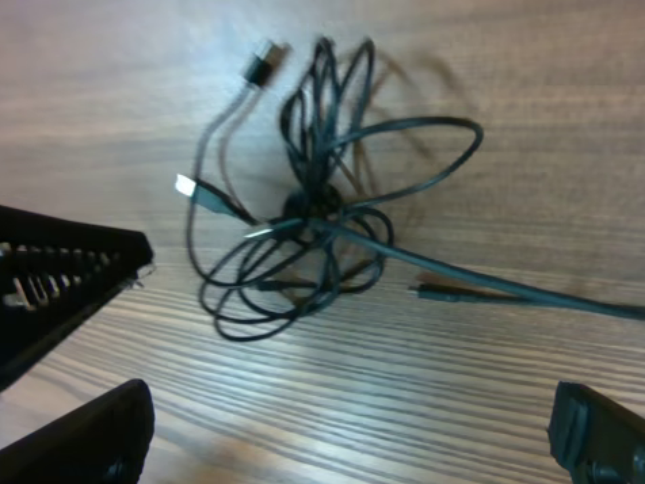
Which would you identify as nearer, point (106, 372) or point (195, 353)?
point (195, 353)

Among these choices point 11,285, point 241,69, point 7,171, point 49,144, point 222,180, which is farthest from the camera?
point 7,171

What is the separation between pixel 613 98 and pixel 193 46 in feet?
0.863

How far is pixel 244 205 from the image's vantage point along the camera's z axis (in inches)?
12.35

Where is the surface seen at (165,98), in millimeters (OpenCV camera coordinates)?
(-113, -105, 329)

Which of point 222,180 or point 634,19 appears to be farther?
point 222,180

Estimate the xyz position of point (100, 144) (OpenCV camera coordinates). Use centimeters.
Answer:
(-17.7, -7.8, 36.7)

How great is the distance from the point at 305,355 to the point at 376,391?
0.055 meters

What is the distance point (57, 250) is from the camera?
19.3cm

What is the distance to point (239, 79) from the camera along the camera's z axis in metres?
0.298

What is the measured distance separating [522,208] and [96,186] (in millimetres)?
330

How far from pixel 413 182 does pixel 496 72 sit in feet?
0.241

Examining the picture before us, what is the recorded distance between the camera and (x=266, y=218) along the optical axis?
307mm

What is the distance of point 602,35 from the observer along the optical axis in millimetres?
201

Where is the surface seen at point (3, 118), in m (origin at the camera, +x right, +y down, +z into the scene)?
(-0.286, -0.111, 0.416)

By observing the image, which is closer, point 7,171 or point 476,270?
point 476,270

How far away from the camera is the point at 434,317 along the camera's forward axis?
26.5cm

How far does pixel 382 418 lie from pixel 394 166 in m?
0.167

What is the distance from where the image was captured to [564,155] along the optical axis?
0.218 meters

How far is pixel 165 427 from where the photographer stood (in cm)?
39.3

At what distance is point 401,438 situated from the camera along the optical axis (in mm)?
289

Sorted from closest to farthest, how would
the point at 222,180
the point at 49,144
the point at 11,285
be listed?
the point at 11,285 < the point at 222,180 < the point at 49,144

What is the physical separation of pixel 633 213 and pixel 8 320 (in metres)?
0.276
